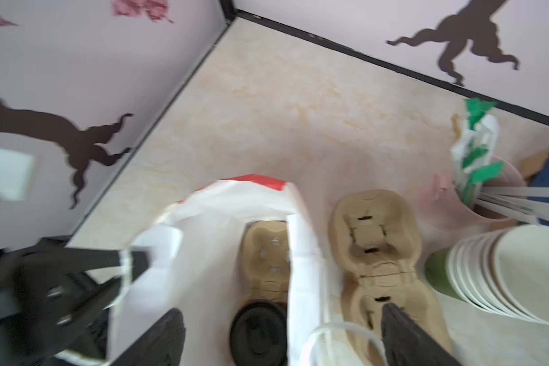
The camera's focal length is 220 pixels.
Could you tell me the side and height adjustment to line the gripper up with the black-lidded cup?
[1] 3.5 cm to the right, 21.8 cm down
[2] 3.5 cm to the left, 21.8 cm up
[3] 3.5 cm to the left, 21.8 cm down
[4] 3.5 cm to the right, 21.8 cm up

[3] 3.5 cm to the left, 21.8 cm down

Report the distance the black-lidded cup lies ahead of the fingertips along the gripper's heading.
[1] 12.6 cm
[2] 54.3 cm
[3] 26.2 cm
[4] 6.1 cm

[1] 12.6 cm

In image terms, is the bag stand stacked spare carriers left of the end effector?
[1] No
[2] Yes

[1] No

